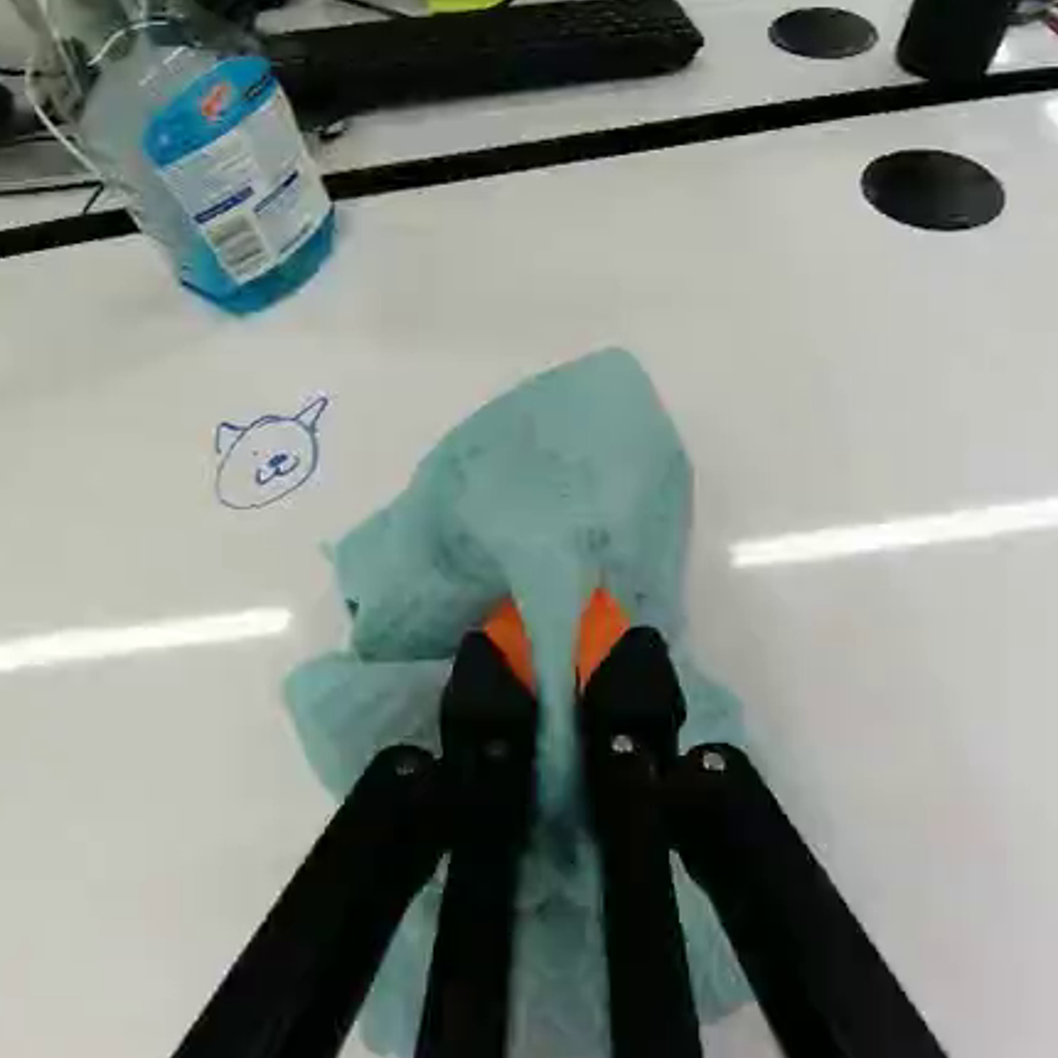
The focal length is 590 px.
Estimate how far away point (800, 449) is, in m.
0.298
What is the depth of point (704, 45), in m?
0.495
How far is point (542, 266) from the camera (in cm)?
38.0
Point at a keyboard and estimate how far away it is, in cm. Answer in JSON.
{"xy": [549, 45], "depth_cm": 45.9}
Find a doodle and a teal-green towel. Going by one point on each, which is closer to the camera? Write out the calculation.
Doodle: at (271, 453), depth ≈ 32.1 cm
Teal-green towel: at (557, 495), depth ≈ 15.1 cm
Depths: 15.1 < 32.1
Closer to the camera: teal-green towel
